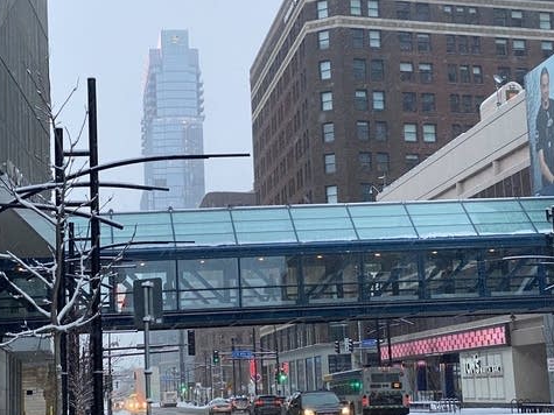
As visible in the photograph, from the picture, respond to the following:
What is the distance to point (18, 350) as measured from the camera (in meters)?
52.3

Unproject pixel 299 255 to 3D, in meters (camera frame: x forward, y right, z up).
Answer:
(50.41, 1.00, -2.19)

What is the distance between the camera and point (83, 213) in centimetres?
1685

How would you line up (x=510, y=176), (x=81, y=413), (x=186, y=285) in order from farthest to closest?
1. (x=510, y=176)
2. (x=186, y=285)
3. (x=81, y=413)

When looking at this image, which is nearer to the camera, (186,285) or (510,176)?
(186,285)

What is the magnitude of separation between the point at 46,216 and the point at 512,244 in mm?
37767

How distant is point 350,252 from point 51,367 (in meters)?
20.2

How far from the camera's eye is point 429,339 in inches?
3093

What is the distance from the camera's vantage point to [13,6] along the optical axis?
36413 mm

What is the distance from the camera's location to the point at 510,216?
176ft

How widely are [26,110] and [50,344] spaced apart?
21256mm

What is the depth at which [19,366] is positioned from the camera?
69.5 meters

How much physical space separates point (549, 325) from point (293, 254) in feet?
50.5

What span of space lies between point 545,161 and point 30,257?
2887 cm

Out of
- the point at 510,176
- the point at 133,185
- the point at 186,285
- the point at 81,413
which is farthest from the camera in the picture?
the point at 510,176

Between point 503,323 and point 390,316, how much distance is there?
1626cm

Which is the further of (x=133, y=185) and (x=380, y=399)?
(x=380, y=399)

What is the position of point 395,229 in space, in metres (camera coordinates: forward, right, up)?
(51.94, 5.55, -1.01)

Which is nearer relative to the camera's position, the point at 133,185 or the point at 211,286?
the point at 133,185

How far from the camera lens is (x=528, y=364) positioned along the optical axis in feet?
210

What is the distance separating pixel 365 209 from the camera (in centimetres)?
5347

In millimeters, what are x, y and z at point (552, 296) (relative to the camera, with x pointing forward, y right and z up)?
(50350, 12417, -4023)

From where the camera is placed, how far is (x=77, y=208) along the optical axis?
1830 centimetres
